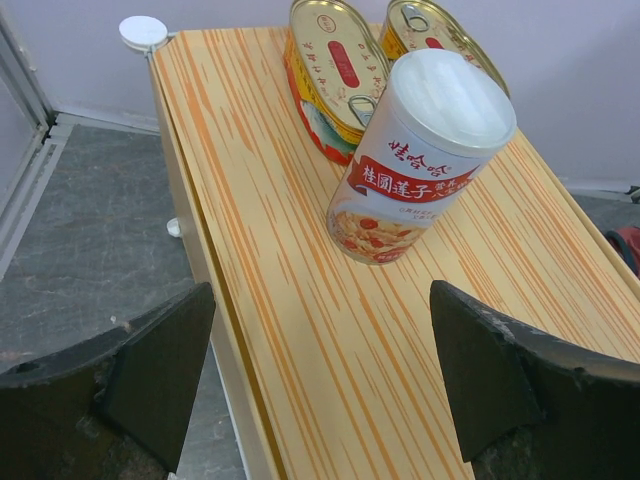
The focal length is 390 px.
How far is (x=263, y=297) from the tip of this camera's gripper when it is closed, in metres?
0.089

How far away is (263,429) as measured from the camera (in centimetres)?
19.7

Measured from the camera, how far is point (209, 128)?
28.4 centimetres

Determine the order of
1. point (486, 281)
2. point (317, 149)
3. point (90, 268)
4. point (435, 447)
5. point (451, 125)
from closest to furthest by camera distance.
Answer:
point (451, 125) < point (435, 447) < point (486, 281) < point (317, 149) < point (90, 268)

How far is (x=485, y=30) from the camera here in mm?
517

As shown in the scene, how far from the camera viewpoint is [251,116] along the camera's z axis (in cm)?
30.3

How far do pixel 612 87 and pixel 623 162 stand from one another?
0.738 feet

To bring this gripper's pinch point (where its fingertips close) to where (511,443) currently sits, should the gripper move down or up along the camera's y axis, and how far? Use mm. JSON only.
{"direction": "down", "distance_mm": 25}

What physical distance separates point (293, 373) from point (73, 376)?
0.511ft

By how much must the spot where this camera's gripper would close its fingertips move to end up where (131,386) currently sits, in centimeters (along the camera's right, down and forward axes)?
(-4.1, 1.3, -6.4)

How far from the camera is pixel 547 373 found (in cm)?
7.0

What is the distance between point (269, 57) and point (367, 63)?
0.089m

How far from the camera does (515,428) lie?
8.3cm

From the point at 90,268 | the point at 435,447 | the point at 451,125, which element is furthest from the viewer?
the point at 90,268

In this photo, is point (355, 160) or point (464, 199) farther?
point (464, 199)

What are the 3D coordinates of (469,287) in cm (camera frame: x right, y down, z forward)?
(10.2, 3.4, 27.8)

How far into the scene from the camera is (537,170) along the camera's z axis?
349mm

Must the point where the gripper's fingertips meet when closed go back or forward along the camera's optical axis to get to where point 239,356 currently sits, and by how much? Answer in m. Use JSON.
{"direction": "forward", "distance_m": 0.064}

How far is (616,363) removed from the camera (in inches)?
2.94

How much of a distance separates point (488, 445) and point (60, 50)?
729mm

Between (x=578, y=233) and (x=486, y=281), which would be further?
(x=578, y=233)

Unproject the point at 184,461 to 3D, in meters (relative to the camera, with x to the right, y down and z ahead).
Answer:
(-0.162, 0.254, 0.442)

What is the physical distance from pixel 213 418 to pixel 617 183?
893 millimetres

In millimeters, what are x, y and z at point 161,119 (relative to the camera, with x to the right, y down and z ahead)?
(-138, -101, 326)

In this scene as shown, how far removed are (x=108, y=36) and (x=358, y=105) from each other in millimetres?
469

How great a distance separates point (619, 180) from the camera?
809 mm

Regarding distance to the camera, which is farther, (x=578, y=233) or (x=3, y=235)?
(x=3, y=235)
